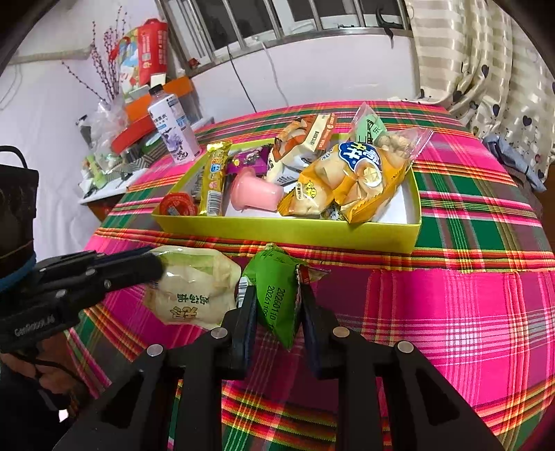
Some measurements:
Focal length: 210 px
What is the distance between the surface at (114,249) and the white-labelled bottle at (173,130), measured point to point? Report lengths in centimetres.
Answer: They're about 24.8 cm apart.
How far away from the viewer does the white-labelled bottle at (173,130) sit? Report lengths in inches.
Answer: 13.6 in or so.
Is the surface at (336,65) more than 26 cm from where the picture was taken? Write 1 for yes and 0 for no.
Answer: 1
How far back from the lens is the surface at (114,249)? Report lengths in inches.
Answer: About 10.7 in from the camera.
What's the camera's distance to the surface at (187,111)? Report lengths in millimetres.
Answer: I'd estimate 709 mm.
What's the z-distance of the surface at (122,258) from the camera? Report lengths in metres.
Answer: 0.114 m.
